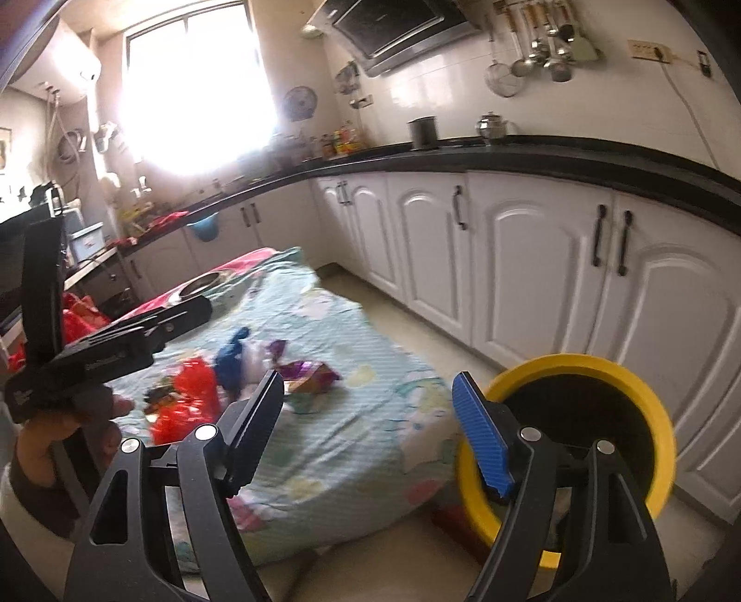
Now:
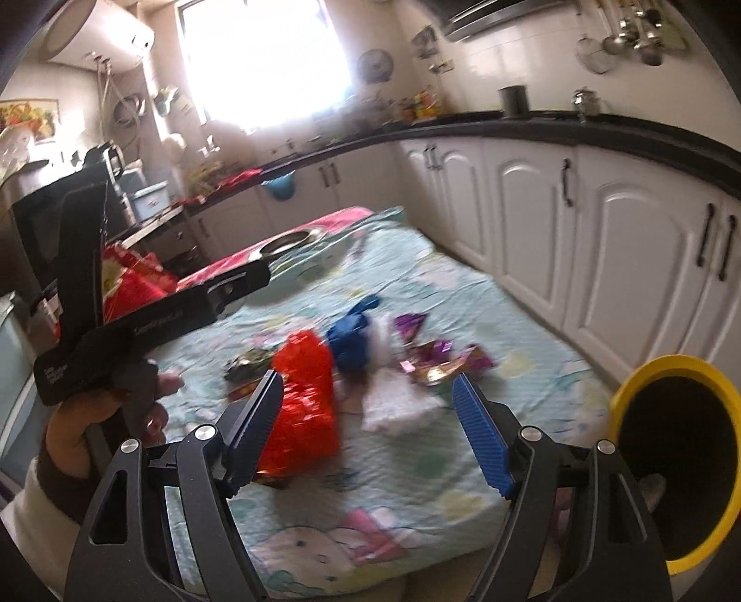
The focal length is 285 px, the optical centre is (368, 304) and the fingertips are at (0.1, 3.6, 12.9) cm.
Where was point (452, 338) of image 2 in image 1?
[311, 359]
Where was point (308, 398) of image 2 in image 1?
[194, 407]
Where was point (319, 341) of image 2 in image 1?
[205, 364]
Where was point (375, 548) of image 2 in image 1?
[242, 521]
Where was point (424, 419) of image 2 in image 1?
[279, 422]
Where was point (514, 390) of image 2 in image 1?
[356, 397]
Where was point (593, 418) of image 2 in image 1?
[430, 418]
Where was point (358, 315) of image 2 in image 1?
[234, 343]
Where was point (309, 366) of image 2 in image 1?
[197, 384]
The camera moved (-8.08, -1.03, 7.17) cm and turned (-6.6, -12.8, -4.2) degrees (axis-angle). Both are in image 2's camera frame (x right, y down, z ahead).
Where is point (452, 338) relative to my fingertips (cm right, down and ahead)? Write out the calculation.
Same point in image 1: (311, 359)
Lens distortion: small
Without the rotation = (311, 359) rotated by (6.6, 12.8, 4.2) degrees = (373, 323)
Parallax in x = 373 − 452 = -79 px
Pixels from centre = 373 − 368 = 5 px
Depth = (focal length × move right − pixels from centre × move ahead) ÷ parallax = (285 × (-8.08) − 5 × 7.17) ÷ (-79) = (-2302.8 − 35.85) ÷ (-79) = -2338.65 ÷ (-79) = 29.6 cm
Right of the camera ≈ 9.0 cm
Down from the camera ≈ 3.7 cm
From the fingertips = (right, down, depth) − fingertips = (9.0, 3.7, 29.6) − (0.1, 3.6, 12.9) = (8.9, 0.1, 16.7) cm
If I closed now, would that point be between the fingertips? no
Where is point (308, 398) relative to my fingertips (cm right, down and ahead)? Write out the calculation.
Same point in image 1: (194, 407)
Lens distortion: too large to triangulate
Depth ≈ 21.7 cm
Right of the camera ≈ -4.8 cm
Down from the camera ≈ 7.5 cm
From the fingertips = (right, down, depth) − fingertips = (-4.8, 7.5, 21.7) − (0.1, 3.6, 12.9) = (-4.9, 3.9, 8.8) cm
If I closed now, would that point be between the fingertips? no
